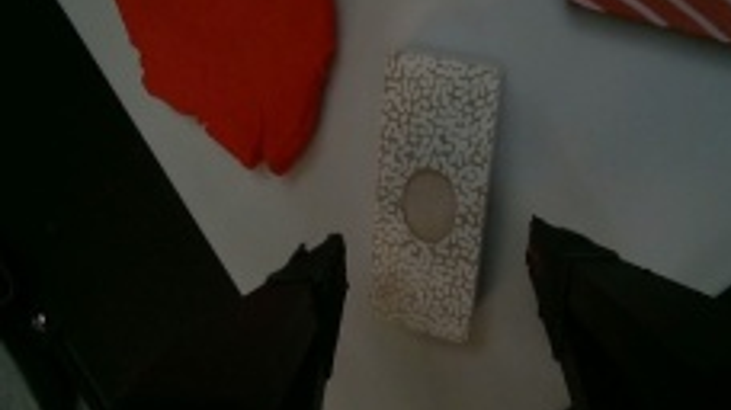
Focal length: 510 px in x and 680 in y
Query: Judging by the image, how wide do you think the speckled white block at [434, 184] is in centimeters?
Result: 4
Query: Estimate the distance from the camera to the speckled white block at [434, 184]. Answer in centimeters.
Result: 17
